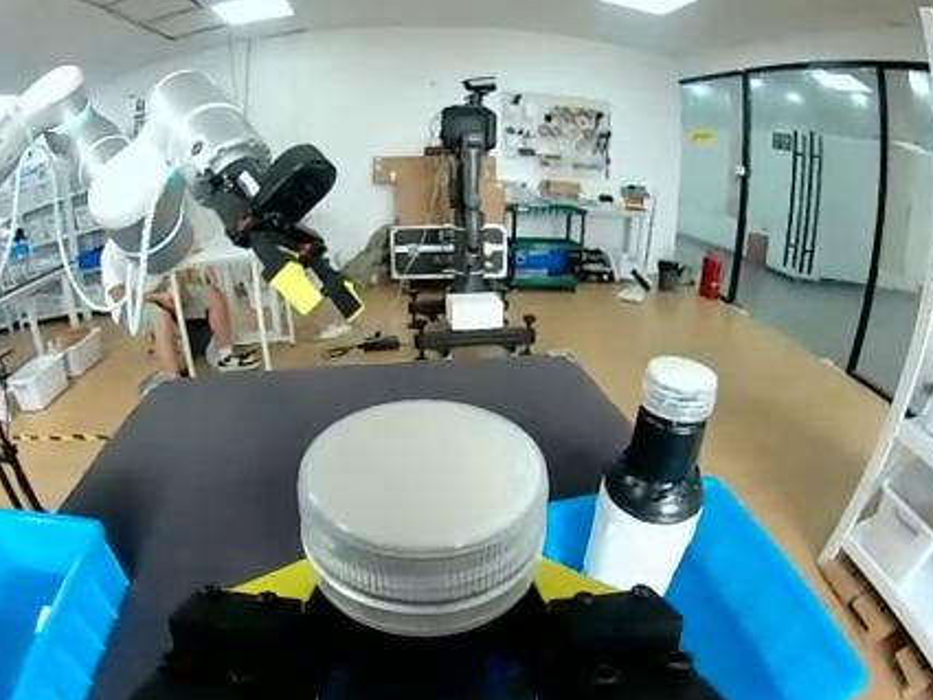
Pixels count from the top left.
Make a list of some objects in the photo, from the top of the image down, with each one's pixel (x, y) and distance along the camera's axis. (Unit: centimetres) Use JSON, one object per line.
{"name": "white pegboard", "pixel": [541, 134], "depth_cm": 393.3}
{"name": "cardboard box", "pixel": [420, 183], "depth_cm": 381.9}
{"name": "cardboard box", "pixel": [567, 189], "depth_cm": 418.6}
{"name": "red fire extinguisher", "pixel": [712, 271], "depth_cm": 375.1}
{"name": "white storage bin", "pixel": [82, 356], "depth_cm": 246.6}

